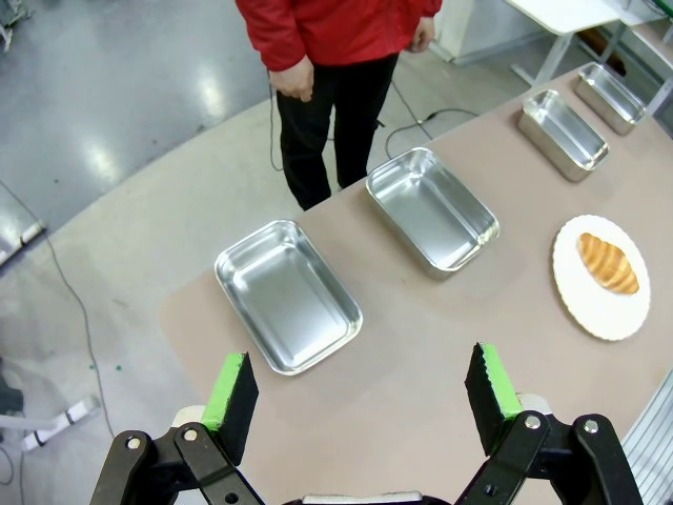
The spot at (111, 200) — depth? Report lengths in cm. approximately 161.9 cm
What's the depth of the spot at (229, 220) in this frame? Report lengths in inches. approximately 62.3 in
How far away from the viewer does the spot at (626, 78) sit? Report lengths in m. approximately 2.051 m
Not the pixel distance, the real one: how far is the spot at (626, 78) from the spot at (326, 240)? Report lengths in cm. approximately 297.6 cm
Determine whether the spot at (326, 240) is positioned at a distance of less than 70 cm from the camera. yes
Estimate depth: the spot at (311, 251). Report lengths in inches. approximately 19.7 in
